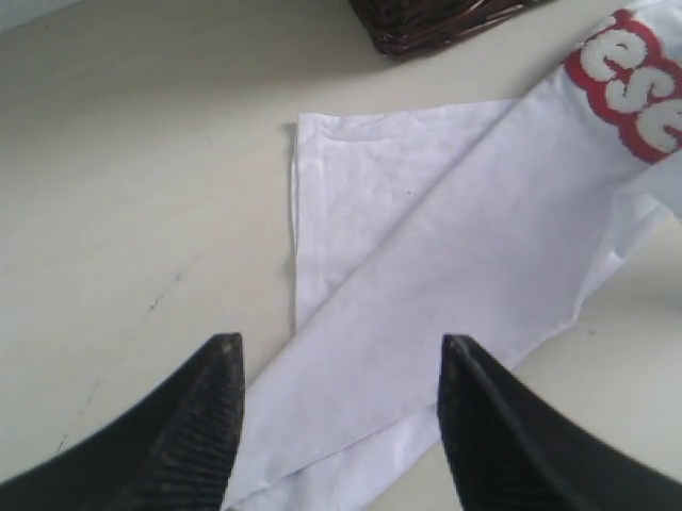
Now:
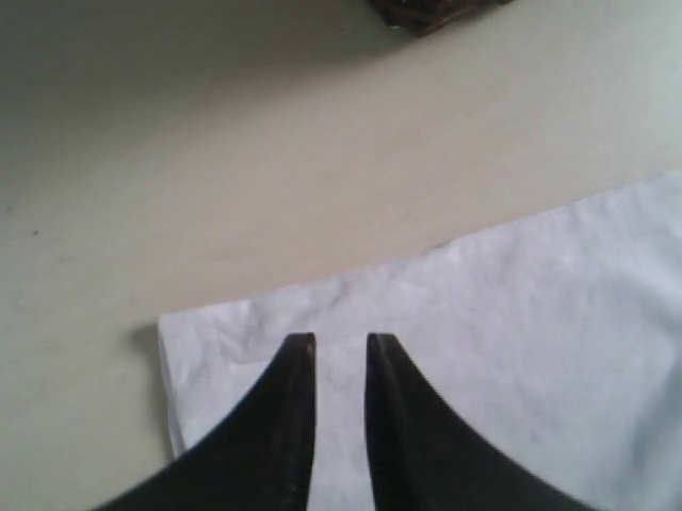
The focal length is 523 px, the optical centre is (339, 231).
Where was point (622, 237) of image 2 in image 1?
[502, 151]
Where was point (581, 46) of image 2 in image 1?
[491, 65]
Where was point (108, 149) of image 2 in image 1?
[246, 105]
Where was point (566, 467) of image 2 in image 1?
[454, 257]
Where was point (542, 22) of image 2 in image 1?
[471, 55]
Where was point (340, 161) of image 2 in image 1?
[354, 113]
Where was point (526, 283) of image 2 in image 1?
[444, 170]
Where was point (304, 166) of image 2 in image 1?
[335, 115]
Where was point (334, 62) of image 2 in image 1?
[358, 72]
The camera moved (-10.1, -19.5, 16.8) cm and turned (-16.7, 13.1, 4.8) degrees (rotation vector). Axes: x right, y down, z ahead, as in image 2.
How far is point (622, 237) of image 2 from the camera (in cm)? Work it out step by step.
In image 1: (502, 151)
Lens distortion: small
Corrected for the turn = (502, 151) rotated by (16.7, -13.1, -4.8) degrees = (372, -20)
Disparity in y = -20 - 237 = -257 px
Pixels from centre = -20 - 231 = -251 px
Depth = (focal length * move down - pixels from centre * move ahead) / disparity = (523 * (-19.5) - (-251) * 16.8) / (-257) = (-10198.5 - (-4216.8)) / (-257) = -5981.7 / (-257) = 23.3 cm
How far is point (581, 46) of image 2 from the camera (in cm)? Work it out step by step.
In image 1: (491, 65)
Lens distortion: small
Corrected for the turn = (491, 65) rotated by (16.7, -13.1, -4.8) degrees = (357, -124)
Disparity in x = 357 - 581 = -224 px
Pixels from centre = 357 - 339 = 18 px
Depth = (focal length * move right - pixels from centre * move ahead) / disparity = (523 * (-10.1) - 18 * 16.8) / (-224) = (-5282.3 - 302.4) / (-224) = -5584.7 / (-224) = 24.9 cm
